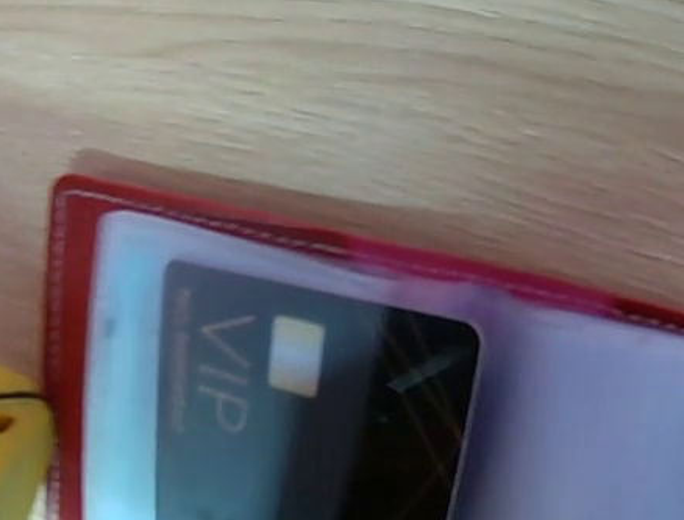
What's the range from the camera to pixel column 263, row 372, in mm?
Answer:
It's about 107 mm away.
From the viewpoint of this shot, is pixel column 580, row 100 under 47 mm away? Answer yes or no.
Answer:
no
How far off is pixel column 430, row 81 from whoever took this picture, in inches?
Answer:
3.9 in or so.
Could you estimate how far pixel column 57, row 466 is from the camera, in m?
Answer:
The camera is 0.127 m from pixel column 57, row 466.
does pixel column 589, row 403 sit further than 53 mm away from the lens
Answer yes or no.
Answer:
yes
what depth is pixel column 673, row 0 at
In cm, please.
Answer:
Looks like 8.8 cm.
